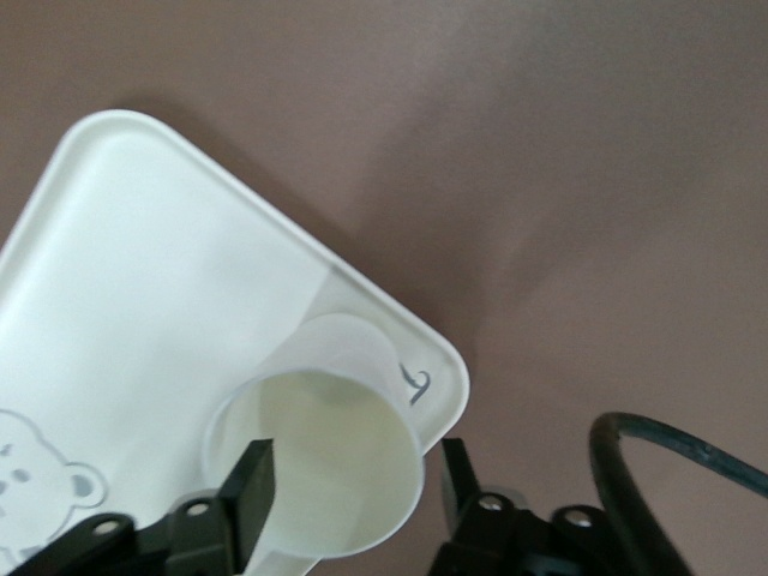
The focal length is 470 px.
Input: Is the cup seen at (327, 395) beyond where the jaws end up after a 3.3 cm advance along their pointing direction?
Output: Yes.
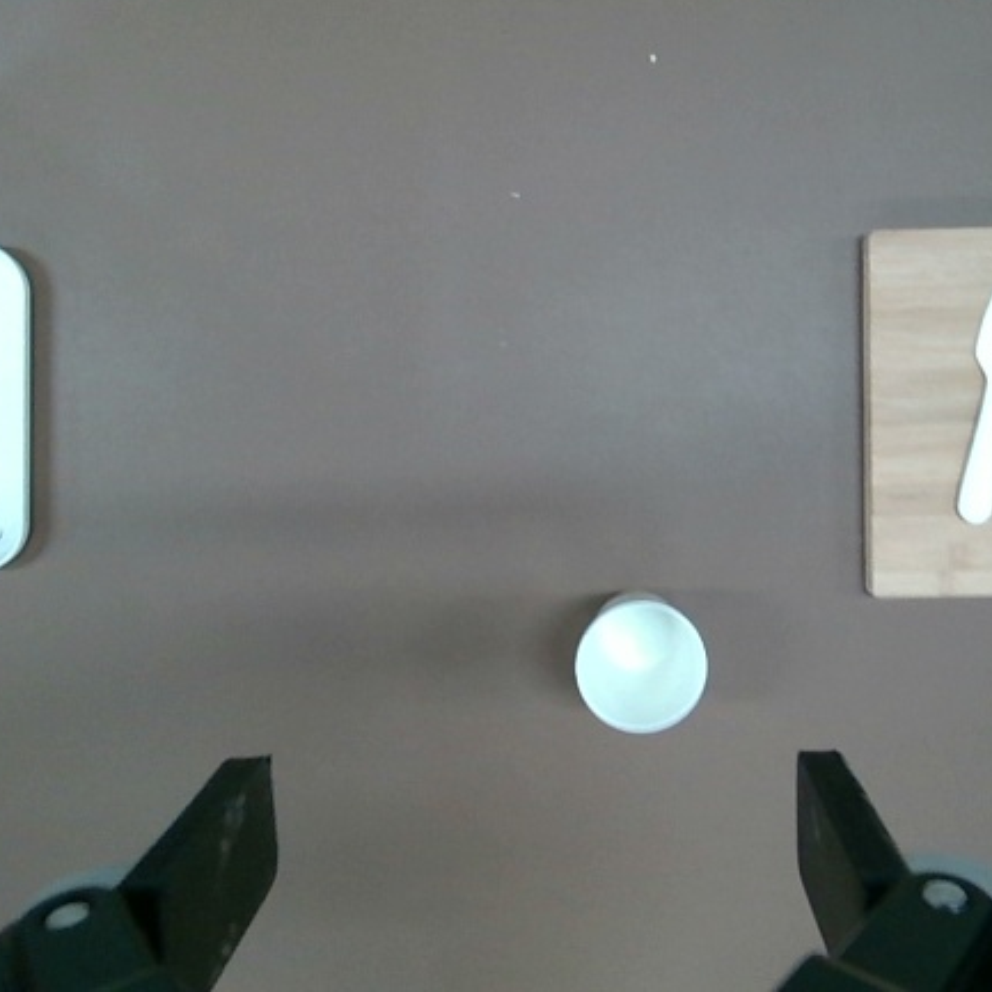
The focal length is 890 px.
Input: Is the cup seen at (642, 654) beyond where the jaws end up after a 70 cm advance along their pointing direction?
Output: No.
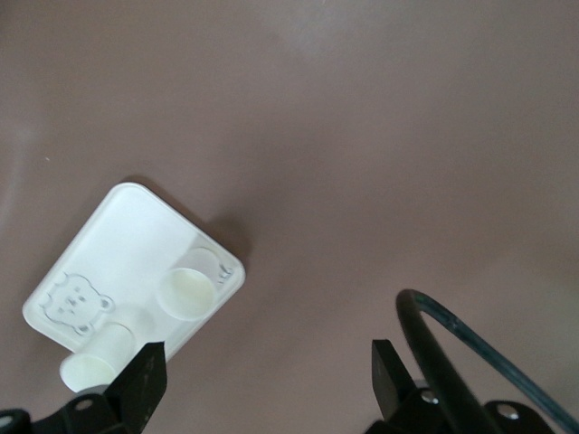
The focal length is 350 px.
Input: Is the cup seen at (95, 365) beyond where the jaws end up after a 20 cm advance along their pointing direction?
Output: Yes.
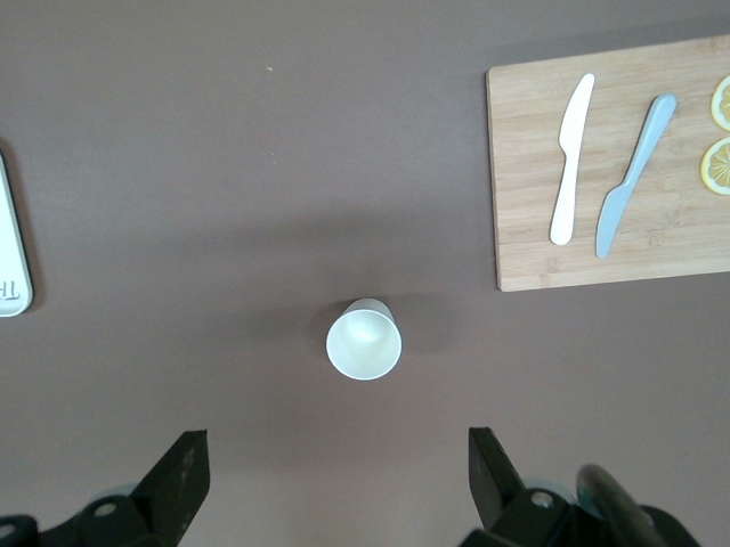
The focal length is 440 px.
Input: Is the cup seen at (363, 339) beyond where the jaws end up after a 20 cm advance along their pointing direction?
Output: Yes.
